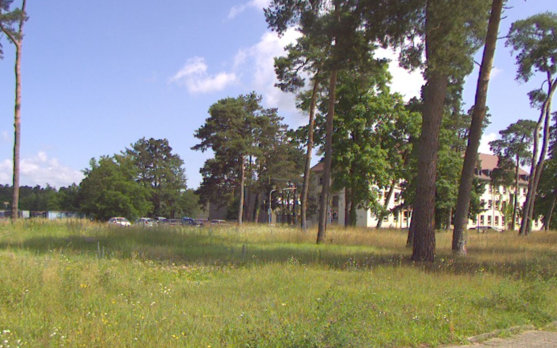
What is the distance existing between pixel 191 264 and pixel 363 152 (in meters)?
41.6

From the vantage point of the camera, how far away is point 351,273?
39.8 ft

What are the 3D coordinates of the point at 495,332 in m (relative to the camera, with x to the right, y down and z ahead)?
(2.94, 2.10, 7.51)

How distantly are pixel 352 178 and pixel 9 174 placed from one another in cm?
3297

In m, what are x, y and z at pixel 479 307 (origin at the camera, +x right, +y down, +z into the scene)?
(3.02, 1.98, 8.35)

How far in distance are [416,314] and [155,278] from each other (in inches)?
228

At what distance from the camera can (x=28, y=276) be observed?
8.73 meters

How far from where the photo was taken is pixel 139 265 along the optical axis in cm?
1274

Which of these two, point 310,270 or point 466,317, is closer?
point 466,317

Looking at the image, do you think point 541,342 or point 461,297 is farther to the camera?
point 461,297

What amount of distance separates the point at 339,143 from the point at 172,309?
46.5 meters

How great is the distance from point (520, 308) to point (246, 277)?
5.13 metres

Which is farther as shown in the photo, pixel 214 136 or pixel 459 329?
pixel 214 136

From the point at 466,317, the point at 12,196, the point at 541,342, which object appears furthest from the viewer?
the point at 12,196

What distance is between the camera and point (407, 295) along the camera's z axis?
368 inches

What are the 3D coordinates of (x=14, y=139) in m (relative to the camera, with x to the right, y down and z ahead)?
(-19.79, -2.60, 37.07)

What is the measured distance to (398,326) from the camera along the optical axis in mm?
6988

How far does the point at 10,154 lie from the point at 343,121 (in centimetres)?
3529

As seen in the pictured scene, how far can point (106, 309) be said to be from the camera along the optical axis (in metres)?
7.13

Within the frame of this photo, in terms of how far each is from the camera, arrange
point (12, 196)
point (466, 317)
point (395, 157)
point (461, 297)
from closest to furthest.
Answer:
point (466, 317)
point (461, 297)
point (12, 196)
point (395, 157)

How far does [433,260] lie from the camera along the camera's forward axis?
15.7 m

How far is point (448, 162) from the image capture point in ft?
201

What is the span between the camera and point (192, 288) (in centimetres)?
944
